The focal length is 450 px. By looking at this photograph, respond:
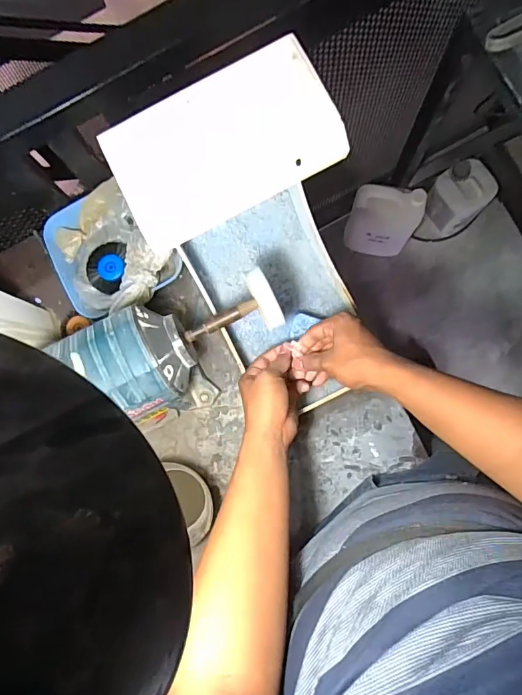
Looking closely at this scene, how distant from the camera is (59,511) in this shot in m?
0.104

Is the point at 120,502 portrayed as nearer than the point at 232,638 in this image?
Yes

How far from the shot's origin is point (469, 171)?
125.4cm

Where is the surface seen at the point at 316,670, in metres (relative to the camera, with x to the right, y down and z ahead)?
(0.042, 0.244, 0.328)

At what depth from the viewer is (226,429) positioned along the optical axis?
0.678 m

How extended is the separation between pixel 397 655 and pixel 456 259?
128.0 centimetres

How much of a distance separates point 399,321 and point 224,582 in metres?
1.155

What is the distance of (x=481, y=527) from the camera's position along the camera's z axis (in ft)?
1.184

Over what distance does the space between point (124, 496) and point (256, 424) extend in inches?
15.47

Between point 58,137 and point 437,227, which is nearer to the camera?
point 58,137

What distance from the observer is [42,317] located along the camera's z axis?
2.226ft

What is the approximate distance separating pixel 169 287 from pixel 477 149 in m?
1.023

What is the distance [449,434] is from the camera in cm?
44.5

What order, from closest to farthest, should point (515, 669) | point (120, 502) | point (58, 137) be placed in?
point (120, 502) → point (515, 669) → point (58, 137)

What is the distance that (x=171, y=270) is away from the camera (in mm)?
695

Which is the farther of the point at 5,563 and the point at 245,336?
the point at 245,336

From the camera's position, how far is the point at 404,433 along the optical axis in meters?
0.654

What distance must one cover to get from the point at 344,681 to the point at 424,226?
53.21 inches

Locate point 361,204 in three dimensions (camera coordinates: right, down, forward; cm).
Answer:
(26.4, -37.5, 118.7)

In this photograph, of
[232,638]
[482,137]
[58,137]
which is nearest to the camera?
[232,638]

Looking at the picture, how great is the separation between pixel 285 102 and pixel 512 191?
1065 millimetres

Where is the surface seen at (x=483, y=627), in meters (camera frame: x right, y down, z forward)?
(0.135, 0.171, 0.265)

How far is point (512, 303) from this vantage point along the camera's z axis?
1.413 m
